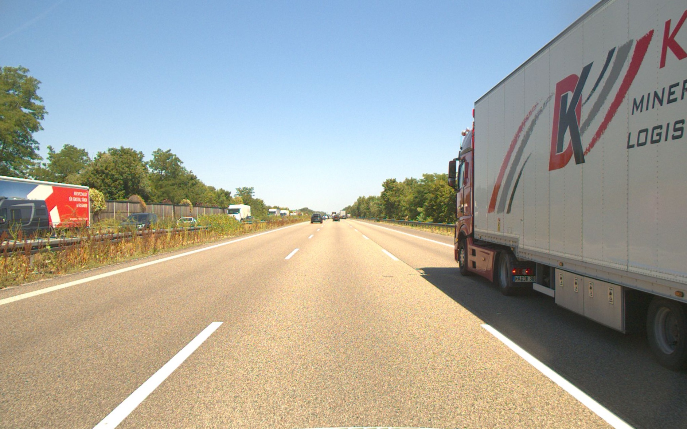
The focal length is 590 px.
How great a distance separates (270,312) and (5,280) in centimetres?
631

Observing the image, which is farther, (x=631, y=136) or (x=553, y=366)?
(x=631, y=136)

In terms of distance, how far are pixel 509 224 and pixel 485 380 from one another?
6.03m

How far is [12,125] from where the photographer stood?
4936 cm

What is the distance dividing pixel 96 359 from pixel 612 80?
21.1ft

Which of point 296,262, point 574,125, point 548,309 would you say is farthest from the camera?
point 296,262

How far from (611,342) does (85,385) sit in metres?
5.71

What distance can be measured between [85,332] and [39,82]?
2109 inches

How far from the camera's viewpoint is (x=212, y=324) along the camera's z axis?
783 cm

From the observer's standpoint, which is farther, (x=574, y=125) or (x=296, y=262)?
(x=296, y=262)

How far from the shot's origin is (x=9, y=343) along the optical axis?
21.7 ft

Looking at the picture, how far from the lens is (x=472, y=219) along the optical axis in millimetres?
14161

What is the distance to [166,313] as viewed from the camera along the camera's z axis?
876 cm

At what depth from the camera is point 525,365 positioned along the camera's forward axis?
5873 millimetres

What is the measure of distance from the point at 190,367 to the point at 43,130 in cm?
5628

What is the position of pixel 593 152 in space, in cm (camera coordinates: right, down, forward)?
(318, -76, 745)

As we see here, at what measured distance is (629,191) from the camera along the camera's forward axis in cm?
651

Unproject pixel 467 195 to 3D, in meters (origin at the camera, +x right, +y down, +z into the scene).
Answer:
(3.20, -0.48, 15.16)

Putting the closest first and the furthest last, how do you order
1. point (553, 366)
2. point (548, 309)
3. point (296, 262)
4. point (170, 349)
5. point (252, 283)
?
point (553, 366), point (170, 349), point (548, 309), point (252, 283), point (296, 262)

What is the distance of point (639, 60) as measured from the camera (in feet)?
20.6

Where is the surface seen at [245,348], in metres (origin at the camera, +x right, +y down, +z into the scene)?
(-1.08, 1.41, 6.50)

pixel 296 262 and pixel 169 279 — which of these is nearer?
pixel 169 279

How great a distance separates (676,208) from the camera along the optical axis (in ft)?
18.5
